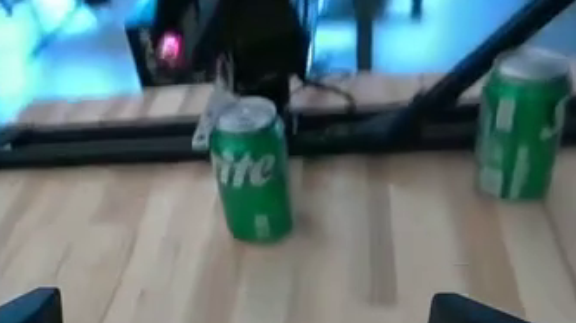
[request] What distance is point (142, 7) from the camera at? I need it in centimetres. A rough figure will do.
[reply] 231 cm
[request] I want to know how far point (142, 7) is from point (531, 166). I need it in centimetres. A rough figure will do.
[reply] 206 cm
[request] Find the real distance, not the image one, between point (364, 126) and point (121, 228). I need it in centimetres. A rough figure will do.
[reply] 28 cm
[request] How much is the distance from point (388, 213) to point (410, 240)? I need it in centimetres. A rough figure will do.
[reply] 4 cm
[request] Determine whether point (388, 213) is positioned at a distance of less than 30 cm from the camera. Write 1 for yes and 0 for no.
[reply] 0
